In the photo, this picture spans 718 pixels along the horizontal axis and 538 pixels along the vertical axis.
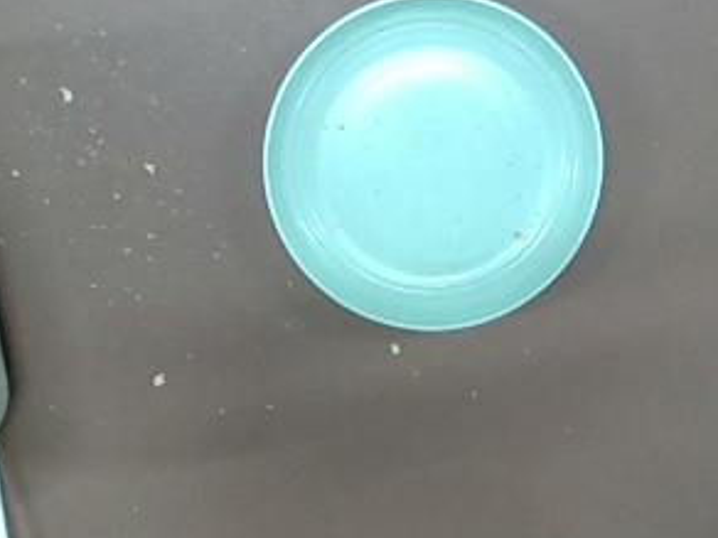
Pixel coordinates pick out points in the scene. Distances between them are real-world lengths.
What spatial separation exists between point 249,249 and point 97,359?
12.1cm

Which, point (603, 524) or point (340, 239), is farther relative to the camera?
point (603, 524)

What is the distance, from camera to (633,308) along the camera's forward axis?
0.587 meters

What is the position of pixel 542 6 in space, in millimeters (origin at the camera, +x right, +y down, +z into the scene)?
(108, -154, 553)

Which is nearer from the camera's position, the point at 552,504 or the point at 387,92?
the point at 387,92

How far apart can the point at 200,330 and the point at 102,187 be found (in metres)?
0.106

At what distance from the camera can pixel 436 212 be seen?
22.62 inches

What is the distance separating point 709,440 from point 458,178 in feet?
0.771

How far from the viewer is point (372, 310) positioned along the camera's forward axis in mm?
575

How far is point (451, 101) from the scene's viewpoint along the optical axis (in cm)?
56.1

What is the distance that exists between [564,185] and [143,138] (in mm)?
253

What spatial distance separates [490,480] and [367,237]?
0.178 m

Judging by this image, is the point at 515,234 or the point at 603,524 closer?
the point at 515,234

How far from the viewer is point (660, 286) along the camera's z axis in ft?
1.915

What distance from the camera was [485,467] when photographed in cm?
61.1

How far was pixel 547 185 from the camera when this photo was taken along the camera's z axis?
22.28 inches

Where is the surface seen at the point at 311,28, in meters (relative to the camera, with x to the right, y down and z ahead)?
(-0.028, -0.142, 0.561)

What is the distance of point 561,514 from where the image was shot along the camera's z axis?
616 mm

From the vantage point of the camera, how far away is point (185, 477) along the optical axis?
24.39 inches

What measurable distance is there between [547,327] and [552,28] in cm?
18.2

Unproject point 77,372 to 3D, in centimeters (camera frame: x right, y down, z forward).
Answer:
(-17.7, 6.5, 60.8)
